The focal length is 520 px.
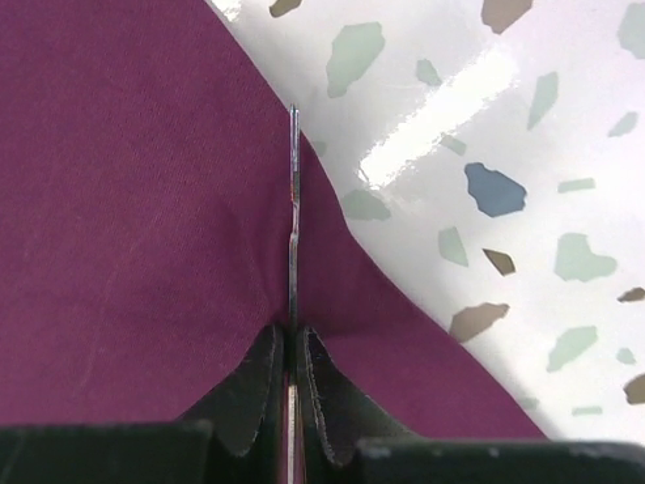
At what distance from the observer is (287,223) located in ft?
0.495

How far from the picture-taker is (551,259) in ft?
0.538

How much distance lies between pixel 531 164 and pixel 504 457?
13.4 centimetres

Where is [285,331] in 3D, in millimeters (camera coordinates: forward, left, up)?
(163, 12, -29)

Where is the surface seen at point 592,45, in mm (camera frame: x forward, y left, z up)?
(141, -70, 51)

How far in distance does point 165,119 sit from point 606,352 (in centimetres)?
16.2

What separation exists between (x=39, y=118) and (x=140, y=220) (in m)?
0.038

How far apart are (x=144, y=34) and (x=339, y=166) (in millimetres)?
61

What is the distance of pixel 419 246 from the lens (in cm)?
15.9

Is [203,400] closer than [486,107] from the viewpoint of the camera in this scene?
Yes

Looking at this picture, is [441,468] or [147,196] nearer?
[441,468]

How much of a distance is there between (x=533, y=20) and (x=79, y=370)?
0.564 feet

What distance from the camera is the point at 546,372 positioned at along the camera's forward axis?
7.10 inches

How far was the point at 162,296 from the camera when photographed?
0.159 meters

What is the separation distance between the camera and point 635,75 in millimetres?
144

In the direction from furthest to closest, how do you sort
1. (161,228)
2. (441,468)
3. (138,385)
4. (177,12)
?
1. (138,385)
2. (161,228)
3. (177,12)
4. (441,468)

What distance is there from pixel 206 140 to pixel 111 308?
63 millimetres

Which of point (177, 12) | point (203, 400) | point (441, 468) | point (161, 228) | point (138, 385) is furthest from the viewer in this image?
point (138, 385)

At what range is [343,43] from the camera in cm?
13.7

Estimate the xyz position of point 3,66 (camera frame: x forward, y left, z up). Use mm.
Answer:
(132, 83, 46)

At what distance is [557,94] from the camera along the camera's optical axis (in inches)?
5.71

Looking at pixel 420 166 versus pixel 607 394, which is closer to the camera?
pixel 420 166

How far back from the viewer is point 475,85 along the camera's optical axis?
14.3cm
